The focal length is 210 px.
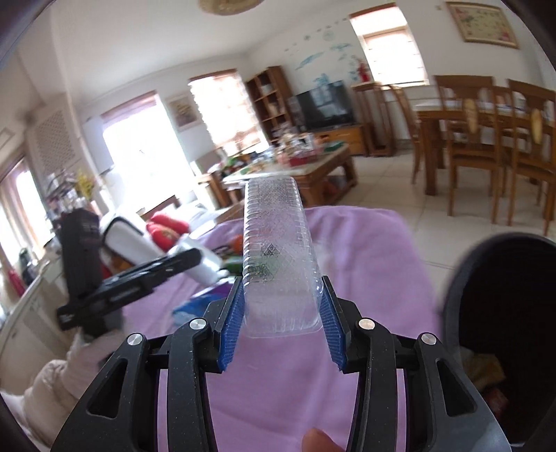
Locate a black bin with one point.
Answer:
[504, 313]

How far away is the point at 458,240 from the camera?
1061 millimetres

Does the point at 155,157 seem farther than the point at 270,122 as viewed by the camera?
No

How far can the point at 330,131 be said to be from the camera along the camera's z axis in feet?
10.36

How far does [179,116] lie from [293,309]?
4115 mm

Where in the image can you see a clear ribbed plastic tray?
[278, 250]

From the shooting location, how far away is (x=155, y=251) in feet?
3.32

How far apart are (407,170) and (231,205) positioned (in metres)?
2.46

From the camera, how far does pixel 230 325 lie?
0.09m

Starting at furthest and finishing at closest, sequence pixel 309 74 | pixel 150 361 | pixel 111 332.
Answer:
pixel 309 74 > pixel 111 332 > pixel 150 361

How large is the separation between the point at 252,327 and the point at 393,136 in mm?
3576

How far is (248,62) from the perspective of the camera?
3.75m

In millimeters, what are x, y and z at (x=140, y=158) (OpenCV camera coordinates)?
(-2265, -1232, 2864)

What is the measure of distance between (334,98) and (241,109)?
196.6 cm

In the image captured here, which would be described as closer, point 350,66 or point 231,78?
point 350,66

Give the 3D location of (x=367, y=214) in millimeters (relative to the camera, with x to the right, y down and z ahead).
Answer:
(151, -33, 346)

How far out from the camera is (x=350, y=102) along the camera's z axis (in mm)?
2800

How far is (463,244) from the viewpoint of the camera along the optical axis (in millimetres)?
1017

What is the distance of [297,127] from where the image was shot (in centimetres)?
376.4
